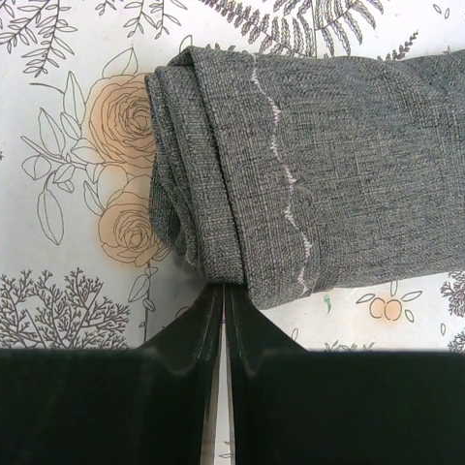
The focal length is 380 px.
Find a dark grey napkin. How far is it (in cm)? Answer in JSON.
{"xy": [309, 176], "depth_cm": 12.5}
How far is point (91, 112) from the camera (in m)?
0.142
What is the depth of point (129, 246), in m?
0.146
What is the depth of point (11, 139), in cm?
13.7
